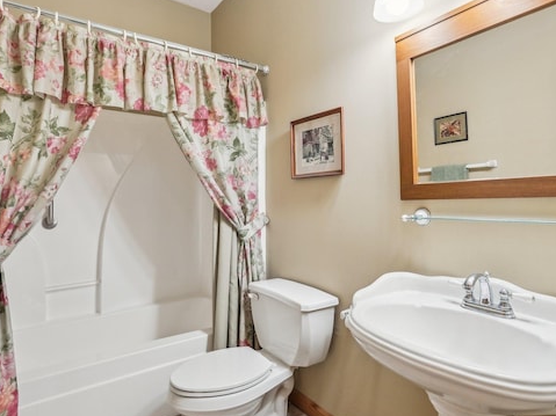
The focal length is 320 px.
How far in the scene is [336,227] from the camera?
5.16 ft

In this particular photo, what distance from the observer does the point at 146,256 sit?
2.44 m

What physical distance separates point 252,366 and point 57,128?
1.43 m

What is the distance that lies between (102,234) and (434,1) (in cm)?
235

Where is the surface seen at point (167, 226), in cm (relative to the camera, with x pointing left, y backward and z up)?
(88, -254, -14)

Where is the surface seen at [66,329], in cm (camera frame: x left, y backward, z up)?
(134, -206, -77)

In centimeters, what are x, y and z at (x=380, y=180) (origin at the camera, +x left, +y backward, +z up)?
(-44, -136, 12)

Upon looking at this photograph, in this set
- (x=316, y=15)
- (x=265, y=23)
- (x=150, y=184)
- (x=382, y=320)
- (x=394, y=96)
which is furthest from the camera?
(x=150, y=184)

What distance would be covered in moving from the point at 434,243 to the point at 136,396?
1633mm

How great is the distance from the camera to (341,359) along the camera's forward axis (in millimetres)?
1583

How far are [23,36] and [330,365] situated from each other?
6.88 feet

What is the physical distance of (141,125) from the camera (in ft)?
7.75

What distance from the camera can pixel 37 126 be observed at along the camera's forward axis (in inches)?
55.8

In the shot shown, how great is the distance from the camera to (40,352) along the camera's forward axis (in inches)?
77.5

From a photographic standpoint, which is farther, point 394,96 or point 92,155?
point 92,155

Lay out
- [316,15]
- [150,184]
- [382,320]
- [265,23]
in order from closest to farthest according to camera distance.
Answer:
[382,320] → [316,15] → [265,23] → [150,184]

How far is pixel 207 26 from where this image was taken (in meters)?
2.60

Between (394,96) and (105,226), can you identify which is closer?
(394,96)

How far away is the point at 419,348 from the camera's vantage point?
2.44 ft

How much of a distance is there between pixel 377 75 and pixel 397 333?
3.39 ft

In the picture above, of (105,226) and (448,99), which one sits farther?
(105,226)

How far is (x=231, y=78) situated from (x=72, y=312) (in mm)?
1869

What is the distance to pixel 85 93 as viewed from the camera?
1.49 metres
